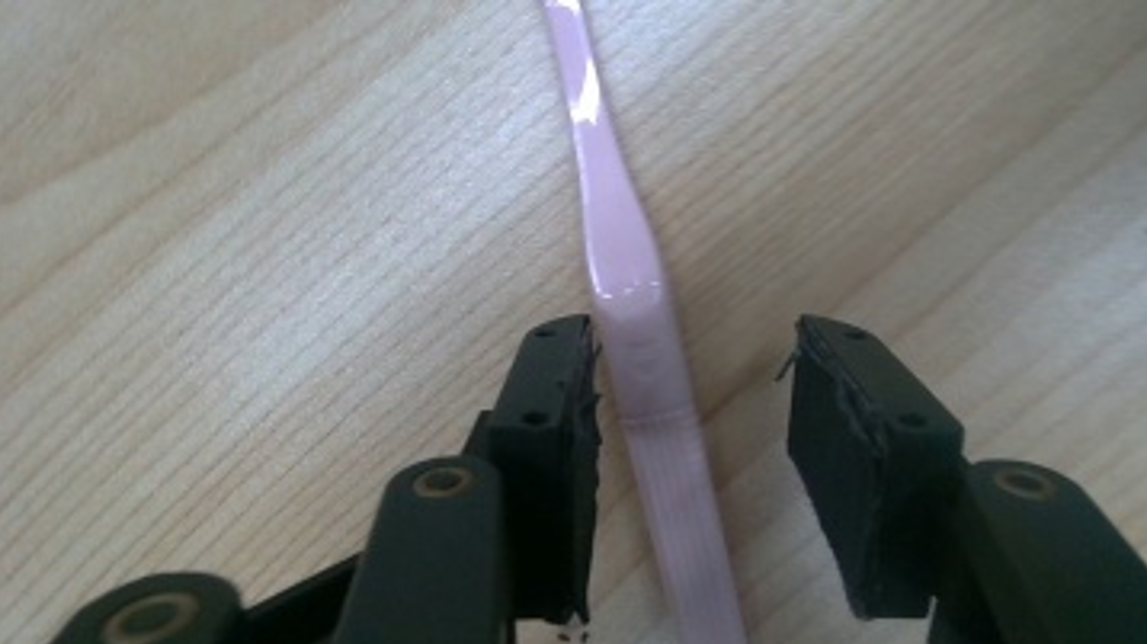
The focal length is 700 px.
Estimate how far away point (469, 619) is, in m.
0.057
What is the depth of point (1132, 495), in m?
0.128
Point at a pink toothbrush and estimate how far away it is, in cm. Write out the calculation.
Position in the image: (632, 302)
Endpoints: (614, 393), (686, 377)
Size in pixels = √((686 - 614)² + (393 - 377)²) = 74 px
Physical size ≈ 1.3 cm
Distance from the camera = focal length × physical size / size in pixels = 700 × 1.3 / 74 = 12.3 cm
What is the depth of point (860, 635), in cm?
13.5
